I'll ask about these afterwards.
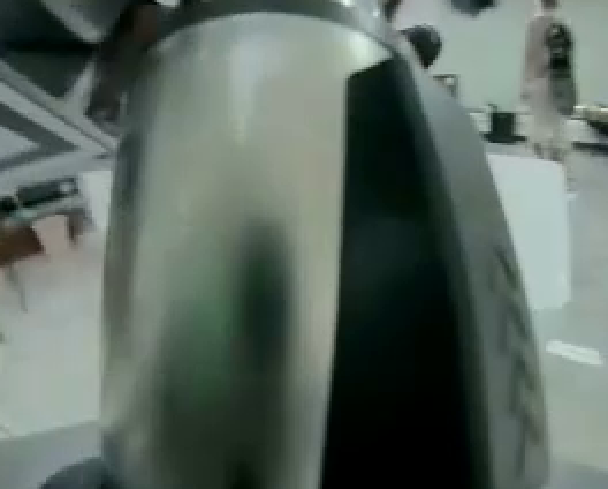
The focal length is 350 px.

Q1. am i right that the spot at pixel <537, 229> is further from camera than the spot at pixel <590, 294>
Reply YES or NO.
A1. NO

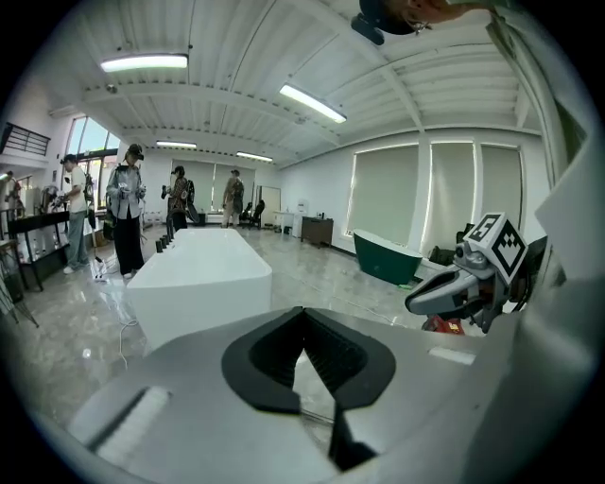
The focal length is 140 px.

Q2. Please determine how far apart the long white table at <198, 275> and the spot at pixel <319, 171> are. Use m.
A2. The distance is about 4.32 m.

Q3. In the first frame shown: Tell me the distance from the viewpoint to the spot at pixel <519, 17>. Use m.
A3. 4.38 m or so.

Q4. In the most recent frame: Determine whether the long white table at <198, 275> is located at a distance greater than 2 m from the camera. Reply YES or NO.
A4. NO

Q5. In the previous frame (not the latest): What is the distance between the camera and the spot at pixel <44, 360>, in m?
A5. It's roughly 1.30 m from the lens.

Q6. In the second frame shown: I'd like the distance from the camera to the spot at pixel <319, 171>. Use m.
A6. The camera is 4.13 m from the spot at pixel <319, 171>.

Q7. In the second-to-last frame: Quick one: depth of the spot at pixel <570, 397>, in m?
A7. I'd estimate 1.05 m.

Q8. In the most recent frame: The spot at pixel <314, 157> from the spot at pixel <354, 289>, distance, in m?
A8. Somewhere around 4.16 m.

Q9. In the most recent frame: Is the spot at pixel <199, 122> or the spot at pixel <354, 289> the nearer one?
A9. The spot at pixel <354, 289> sits closer.

